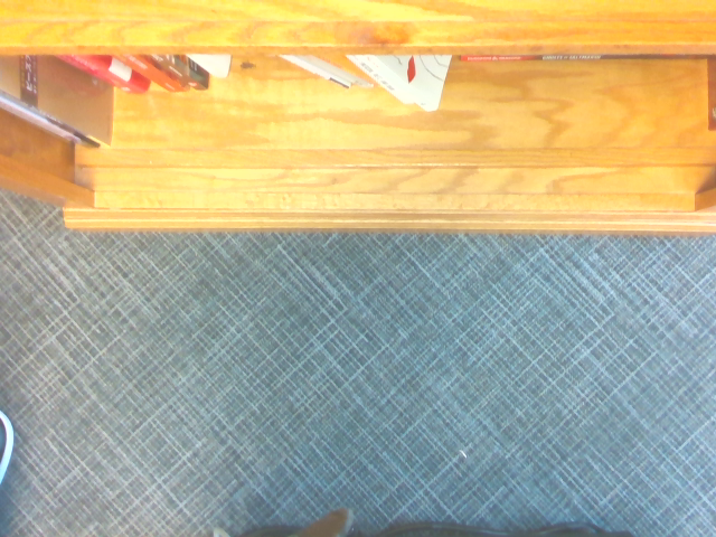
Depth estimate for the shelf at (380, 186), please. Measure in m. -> It's about 0.816 m away.
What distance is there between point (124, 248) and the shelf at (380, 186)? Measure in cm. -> I get 36.7 cm.
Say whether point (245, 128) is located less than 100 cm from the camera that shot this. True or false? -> True
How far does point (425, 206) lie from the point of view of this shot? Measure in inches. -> Approximately 32.1 in.
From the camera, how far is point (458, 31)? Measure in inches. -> Depth: 17.4 in.
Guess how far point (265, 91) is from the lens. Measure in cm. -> It's about 81.3 cm away.
